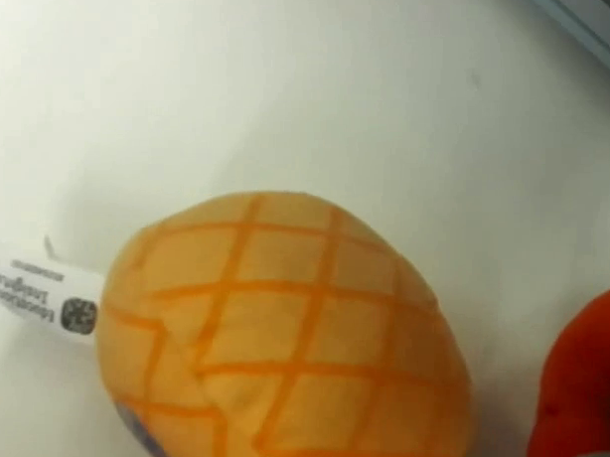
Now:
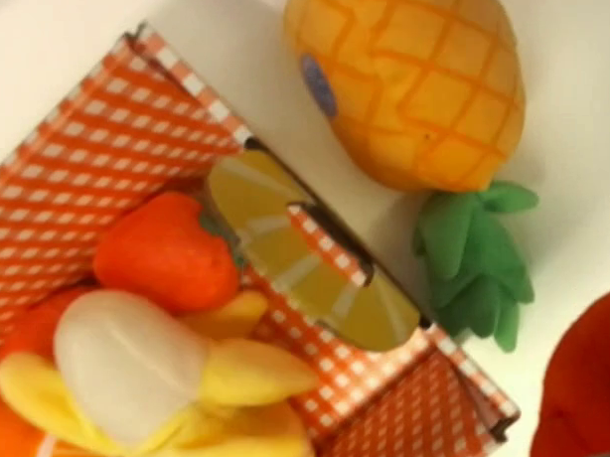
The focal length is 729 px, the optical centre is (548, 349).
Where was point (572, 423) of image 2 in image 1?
moved
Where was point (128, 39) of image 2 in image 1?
out of view
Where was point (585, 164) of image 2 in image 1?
hidden
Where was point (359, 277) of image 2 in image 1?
out of view
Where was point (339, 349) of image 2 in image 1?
out of view
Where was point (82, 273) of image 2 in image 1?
out of view
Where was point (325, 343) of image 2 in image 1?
out of view
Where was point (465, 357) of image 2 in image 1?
out of view
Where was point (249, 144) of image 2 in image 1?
out of view
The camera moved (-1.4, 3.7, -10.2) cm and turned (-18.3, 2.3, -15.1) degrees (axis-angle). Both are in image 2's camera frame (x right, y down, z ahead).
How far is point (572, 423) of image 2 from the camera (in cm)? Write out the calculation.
Same point in image 1: it moved, so can't triangulate
Estimated depth ≈ 18.5 cm
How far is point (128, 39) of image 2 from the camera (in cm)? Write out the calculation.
Same point in image 1: out of view, so can't triangulate
Estimated depth ≈ 22.9 cm
